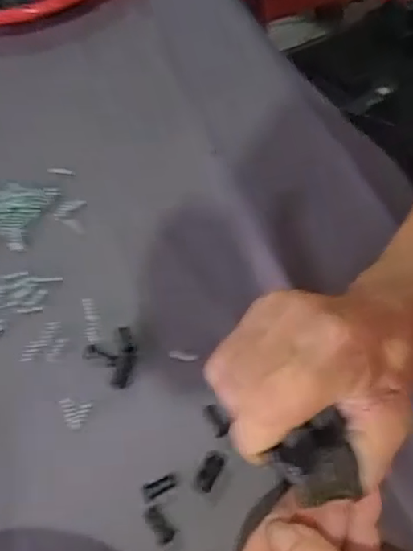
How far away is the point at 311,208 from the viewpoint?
386mm

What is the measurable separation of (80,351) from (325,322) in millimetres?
149

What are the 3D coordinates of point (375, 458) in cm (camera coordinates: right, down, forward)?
(6.9, 7.4, 24.0)

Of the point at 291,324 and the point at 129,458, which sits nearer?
the point at 291,324

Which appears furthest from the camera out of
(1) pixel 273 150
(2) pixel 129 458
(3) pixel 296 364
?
(1) pixel 273 150

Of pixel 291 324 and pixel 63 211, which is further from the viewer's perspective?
pixel 63 211

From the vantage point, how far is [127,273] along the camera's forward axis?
1.169ft

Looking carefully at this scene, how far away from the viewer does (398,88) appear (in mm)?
608

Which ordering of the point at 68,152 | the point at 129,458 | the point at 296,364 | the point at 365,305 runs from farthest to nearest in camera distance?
the point at 68,152 → the point at 129,458 → the point at 365,305 → the point at 296,364

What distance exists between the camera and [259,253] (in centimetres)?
37.0

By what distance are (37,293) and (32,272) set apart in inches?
0.62

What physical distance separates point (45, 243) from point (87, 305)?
5.7 centimetres

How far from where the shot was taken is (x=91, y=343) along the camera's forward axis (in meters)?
0.33

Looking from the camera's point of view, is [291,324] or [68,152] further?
[68,152]

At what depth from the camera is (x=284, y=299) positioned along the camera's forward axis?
26.7 cm

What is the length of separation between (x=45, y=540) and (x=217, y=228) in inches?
7.72

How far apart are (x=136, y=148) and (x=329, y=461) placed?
0.33 metres

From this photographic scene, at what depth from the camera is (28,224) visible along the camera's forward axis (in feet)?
1.25

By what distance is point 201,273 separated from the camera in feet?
1.18

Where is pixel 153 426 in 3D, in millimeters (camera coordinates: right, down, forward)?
(-27, 78, 314)

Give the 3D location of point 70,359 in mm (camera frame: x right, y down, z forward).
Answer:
(-74, 46, 330)

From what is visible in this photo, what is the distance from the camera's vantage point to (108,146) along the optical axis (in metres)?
0.49

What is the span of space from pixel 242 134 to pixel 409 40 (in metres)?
0.30
